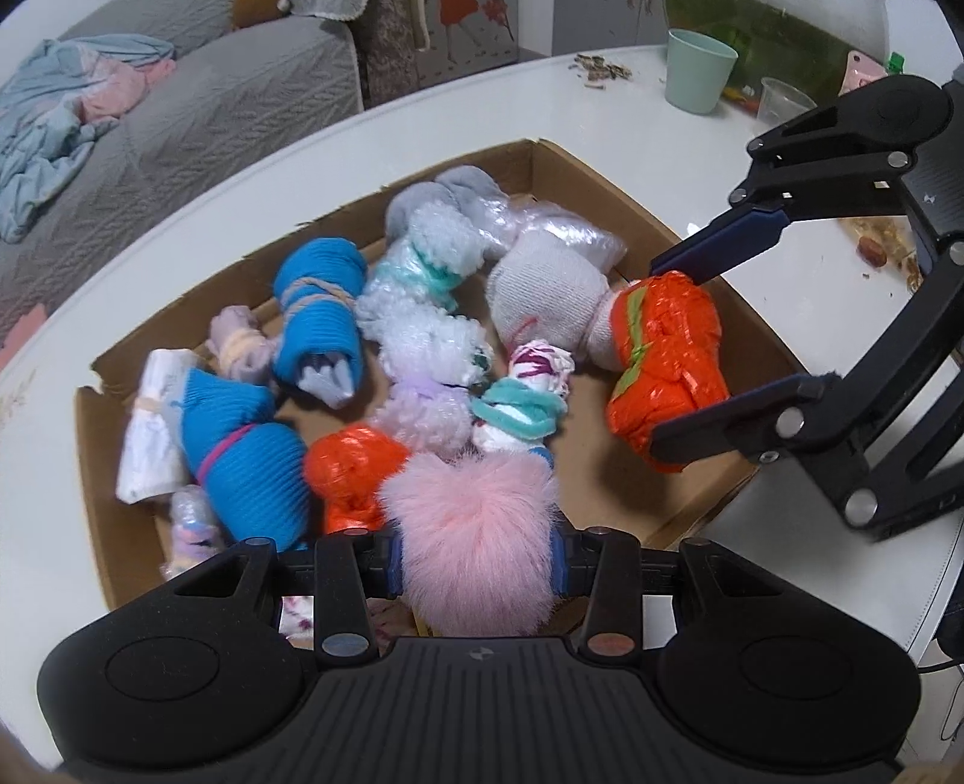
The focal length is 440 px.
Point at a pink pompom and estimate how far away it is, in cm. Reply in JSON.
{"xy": [473, 521], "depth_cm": 11.1}
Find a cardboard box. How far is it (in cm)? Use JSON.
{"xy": [607, 485], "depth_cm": 18.0}
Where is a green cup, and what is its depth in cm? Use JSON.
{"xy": [701, 64], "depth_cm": 27.7}
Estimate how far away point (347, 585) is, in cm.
7.8
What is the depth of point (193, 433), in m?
0.152
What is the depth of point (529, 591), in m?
0.102
